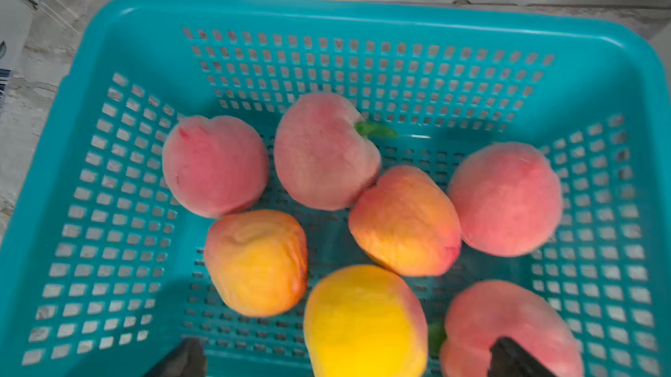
Which side of the pink-red peach near [215, 160], right or left in the camera view, faces away from the orange-yellow peach near [403, 215]?

left

Treating the picture as a map oriented with south at the top, which is further south: the orange-yellow peach near [403, 215] or the pink peach near [326, 158]?

the pink peach

If the pink-red peach near [215, 160] were pushed to the right in the image, would it end up nearer the photo's centre?

yes

Turning the picture 90 degrees anticlockwise into portrait, which half would hold the basket near [98, 291], the top or bottom?

bottom

